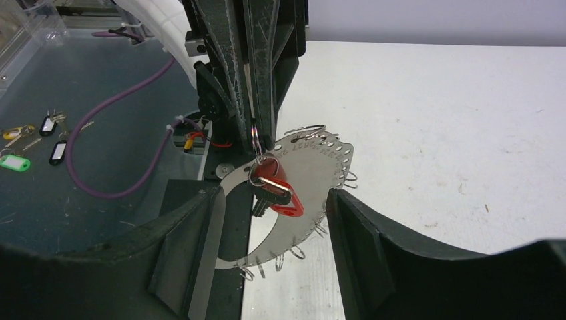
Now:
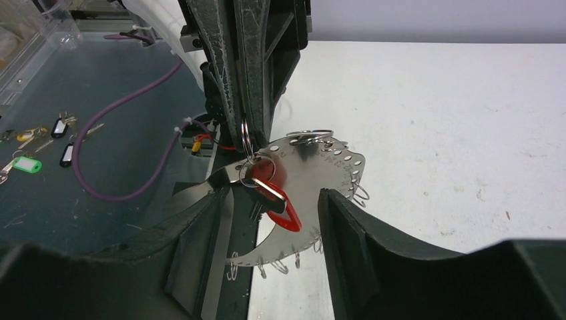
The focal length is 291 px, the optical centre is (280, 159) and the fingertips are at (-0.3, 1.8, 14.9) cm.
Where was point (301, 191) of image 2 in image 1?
[301, 183]
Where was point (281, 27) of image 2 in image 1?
[284, 38]
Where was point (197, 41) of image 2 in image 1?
[202, 46]
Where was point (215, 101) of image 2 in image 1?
[209, 99]
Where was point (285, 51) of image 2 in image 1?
[285, 59]
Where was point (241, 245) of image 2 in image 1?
[234, 240]
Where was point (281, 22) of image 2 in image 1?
[283, 33]
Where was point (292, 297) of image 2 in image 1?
[284, 288]
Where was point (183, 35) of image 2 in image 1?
[187, 41]
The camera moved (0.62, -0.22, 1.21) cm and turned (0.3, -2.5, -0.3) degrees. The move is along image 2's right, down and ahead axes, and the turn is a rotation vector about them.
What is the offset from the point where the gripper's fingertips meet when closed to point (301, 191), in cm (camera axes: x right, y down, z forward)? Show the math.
Same point in image 1: (301, 183)
Lens distortion: small, but the point shifts too little to triangulate reliably
Depth by eye ≈ 14.3 cm
Right of the camera = (x - centre x) × depth / focal length = (301 - 280) × 14.3 / 291 = 1.0 cm
Down from the camera = (y - centre y) × depth / focal length = (191 - 159) × 14.3 / 291 = 1.6 cm
From the fingertips = (right, down, depth) - fingertips = (1.0, 1.6, 14.3) - (-0.3, 1.8, 14.9) = (1.3, -0.2, -0.6) cm
Between the fingers? yes
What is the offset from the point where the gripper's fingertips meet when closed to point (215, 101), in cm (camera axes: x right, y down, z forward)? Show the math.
Same point in image 1: (209, 99)
Lens distortion: small
With the camera's turn undone = (209, 99) rotated by (-0.3, 2.5, 0.3) degrees = (223, 101)
Shift in x = 223 - 215 = 8 px, too small to triangulate
Depth by eye ≈ 38.6 cm
Right of the camera = (x - centre x) × depth / focal length = (215 - 280) × 38.6 / 291 = -8.6 cm
Down from the camera = (y - centre y) × depth / focal length = (101 - 159) × 38.6 / 291 = -7.7 cm
From the fingertips = (right, down, depth) - fingertips = (-8.6, -7.7, 38.6) - (-0.3, 1.8, 14.9) = (-8.3, -9.5, 23.7) cm
Between the fingers? no
